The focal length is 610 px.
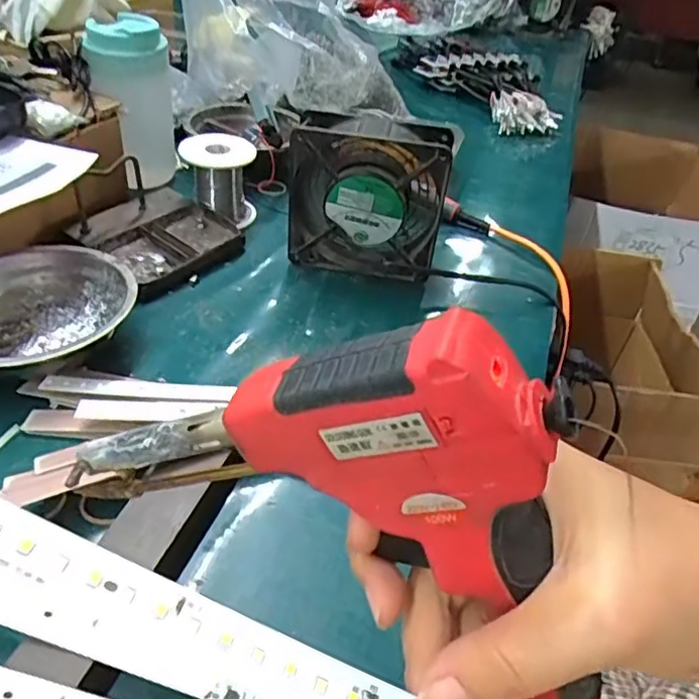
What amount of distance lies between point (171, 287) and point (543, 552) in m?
0.37

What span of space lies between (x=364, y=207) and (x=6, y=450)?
29.6cm

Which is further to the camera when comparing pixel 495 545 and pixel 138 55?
pixel 138 55

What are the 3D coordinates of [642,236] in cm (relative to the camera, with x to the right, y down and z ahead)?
(61.2, -23.7, 128.4)

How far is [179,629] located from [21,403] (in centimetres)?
25.7

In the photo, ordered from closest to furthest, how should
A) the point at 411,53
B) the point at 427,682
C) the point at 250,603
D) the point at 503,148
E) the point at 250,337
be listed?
the point at 427,682
the point at 250,603
the point at 250,337
the point at 503,148
the point at 411,53

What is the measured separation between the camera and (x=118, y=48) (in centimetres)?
51.2

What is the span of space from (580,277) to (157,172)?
0.78 meters

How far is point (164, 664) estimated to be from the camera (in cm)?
16.8

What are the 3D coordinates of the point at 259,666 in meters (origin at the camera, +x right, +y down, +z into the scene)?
(-0.025, 0.088, 0.173)

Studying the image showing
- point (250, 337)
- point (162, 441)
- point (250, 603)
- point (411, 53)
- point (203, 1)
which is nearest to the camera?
point (162, 441)

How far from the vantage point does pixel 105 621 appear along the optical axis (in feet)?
0.54

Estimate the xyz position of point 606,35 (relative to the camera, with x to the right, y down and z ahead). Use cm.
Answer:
(59.7, -72.9, 141.3)

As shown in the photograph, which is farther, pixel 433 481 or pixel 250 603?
pixel 250 603

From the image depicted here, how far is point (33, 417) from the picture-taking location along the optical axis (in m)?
0.36

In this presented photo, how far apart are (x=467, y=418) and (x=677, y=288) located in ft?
4.46

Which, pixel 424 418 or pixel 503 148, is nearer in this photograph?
pixel 424 418

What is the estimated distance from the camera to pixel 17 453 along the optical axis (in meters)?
0.35

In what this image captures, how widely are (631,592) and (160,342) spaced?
0.34m

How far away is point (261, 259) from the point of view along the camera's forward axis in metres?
0.53

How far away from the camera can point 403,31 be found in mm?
1187

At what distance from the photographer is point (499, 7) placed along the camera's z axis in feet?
4.07

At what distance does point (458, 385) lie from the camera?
148mm
